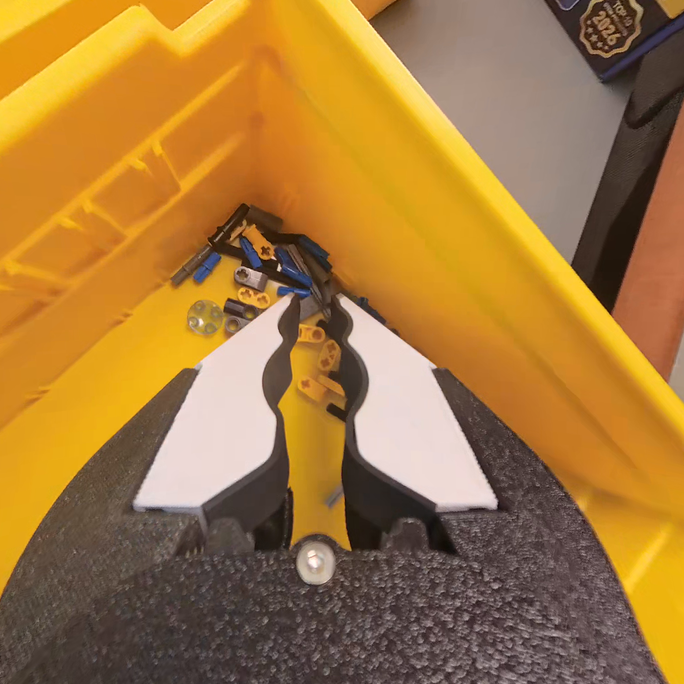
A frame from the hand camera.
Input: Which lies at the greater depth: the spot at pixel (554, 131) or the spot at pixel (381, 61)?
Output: My answer is the spot at pixel (554, 131).
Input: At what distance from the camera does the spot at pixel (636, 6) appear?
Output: 18.2 cm.
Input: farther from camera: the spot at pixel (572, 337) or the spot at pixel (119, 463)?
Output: The more distant is the spot at pixel (572, 337).
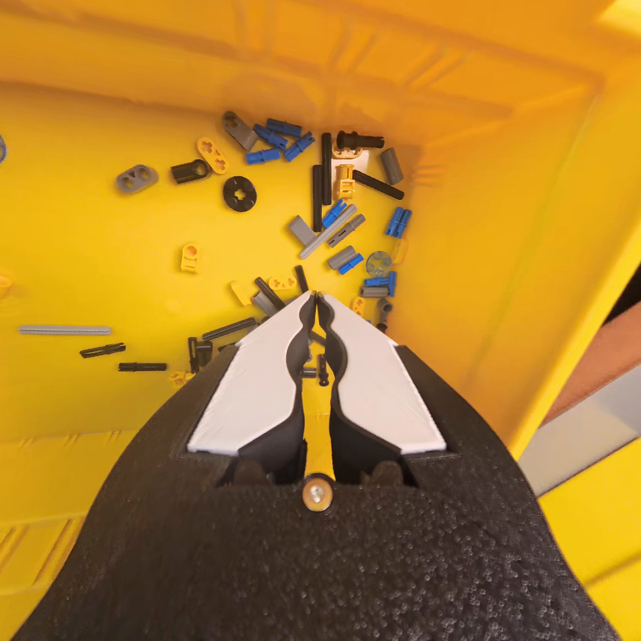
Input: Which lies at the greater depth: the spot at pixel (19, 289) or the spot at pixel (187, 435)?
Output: My answer is the spot at pixel (19, 289).
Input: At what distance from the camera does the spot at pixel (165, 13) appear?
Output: 6.1 cm.
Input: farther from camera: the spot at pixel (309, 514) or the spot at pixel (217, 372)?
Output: The more distant is the spot at pixel (217, 372).
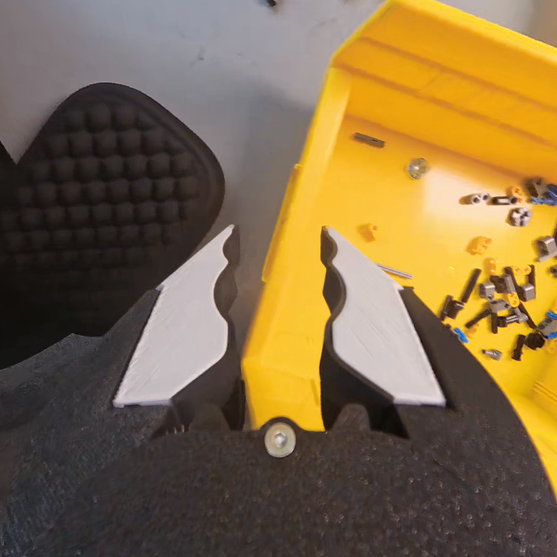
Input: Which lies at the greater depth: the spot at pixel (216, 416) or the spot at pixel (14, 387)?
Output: My answer is the spot at pixel (14, 387).
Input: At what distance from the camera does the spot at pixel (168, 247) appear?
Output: 21.0 cm.
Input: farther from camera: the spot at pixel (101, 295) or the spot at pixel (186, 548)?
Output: The more distant is the spot at pixel (101, 295).
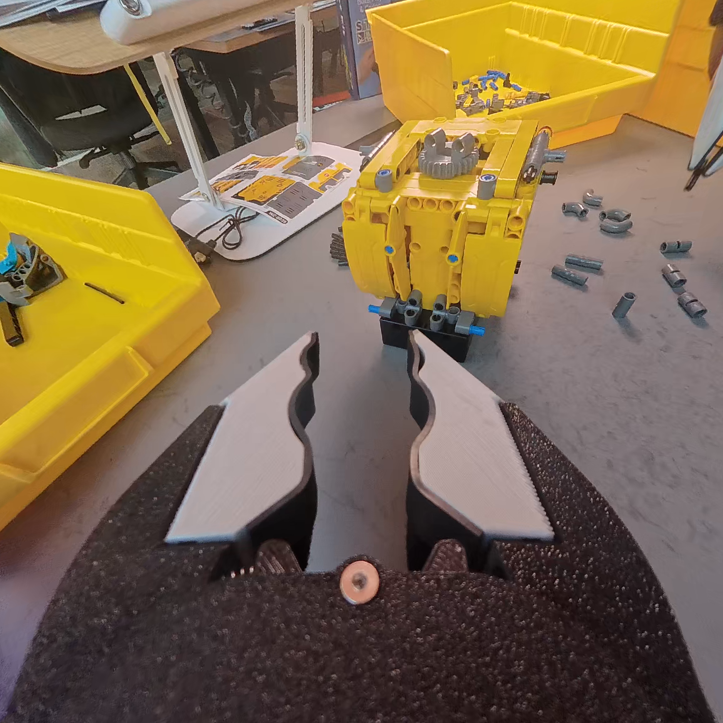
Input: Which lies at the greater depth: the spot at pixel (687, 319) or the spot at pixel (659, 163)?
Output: My answer is the spot at pixel (659, 163).
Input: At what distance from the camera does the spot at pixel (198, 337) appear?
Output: 25.2 cm.
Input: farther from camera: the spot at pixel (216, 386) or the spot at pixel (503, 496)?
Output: The more distant is the spot at pixel (216, 386).
